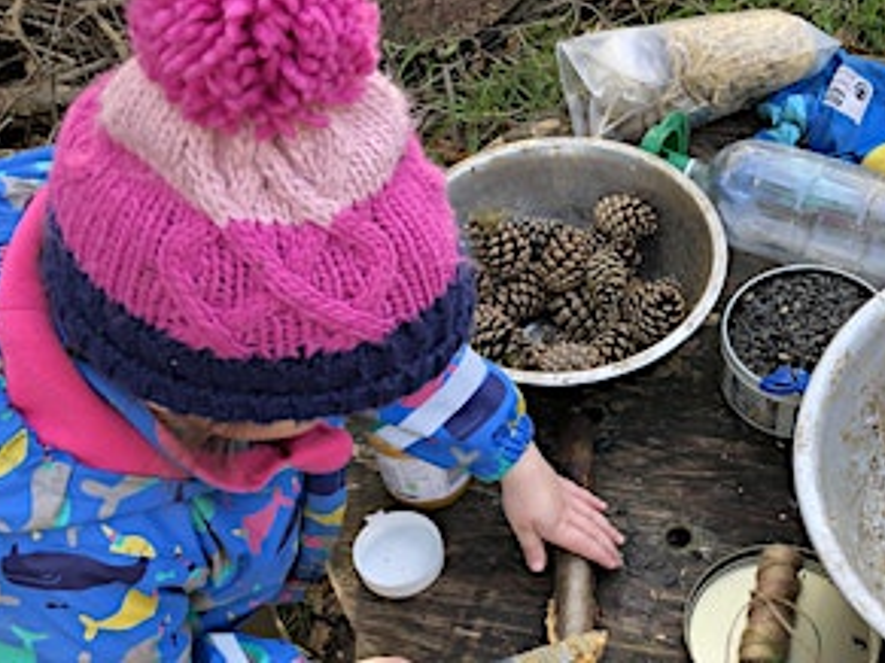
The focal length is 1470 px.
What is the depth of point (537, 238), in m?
2.191
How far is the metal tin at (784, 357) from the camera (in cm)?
197.0
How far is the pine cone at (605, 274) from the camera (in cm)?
213.6
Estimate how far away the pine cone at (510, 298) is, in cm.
215.4
